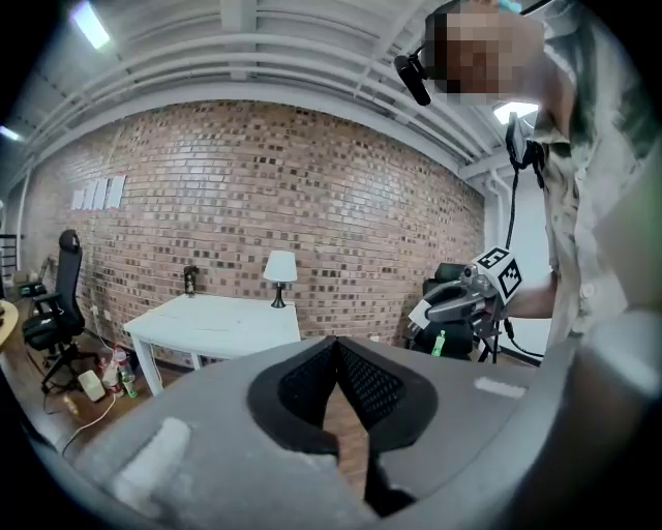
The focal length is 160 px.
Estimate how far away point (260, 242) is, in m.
1.00
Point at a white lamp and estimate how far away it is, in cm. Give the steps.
Position in the image: (281, 265)
Edge pixels: (264, 274), (290, 282)
Size in pixels = sqrt((290 - 264)^2 + (282 - 274)^2) = 27 px
Actual size: about 16.2 cm
Distance = focal length * actual size / size in pixels = 160 * 16.2 / 27 = 96.0 cm
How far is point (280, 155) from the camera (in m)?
1.00
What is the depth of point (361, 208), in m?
1.23
